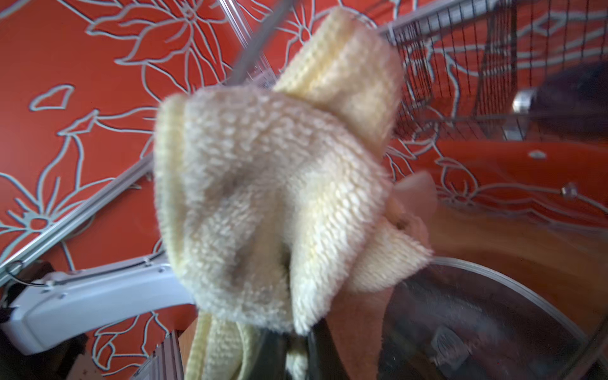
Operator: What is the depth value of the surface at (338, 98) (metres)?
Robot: It's about 0.062 m away.
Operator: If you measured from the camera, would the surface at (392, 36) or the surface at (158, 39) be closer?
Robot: Going with the surface at (392, 36).
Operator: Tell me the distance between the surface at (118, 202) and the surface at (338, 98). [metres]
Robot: Approximately 0.685 m.
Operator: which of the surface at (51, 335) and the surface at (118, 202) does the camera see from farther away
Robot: The surface at (118, 202) is more distant.
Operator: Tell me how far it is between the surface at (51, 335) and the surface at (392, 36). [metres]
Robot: Just about 0.576 m.
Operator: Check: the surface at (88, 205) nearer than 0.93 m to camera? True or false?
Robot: true
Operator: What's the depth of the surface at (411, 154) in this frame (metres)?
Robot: Maybe 0.537 m.
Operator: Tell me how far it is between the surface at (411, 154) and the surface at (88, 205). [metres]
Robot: Roughly 0.797 m.
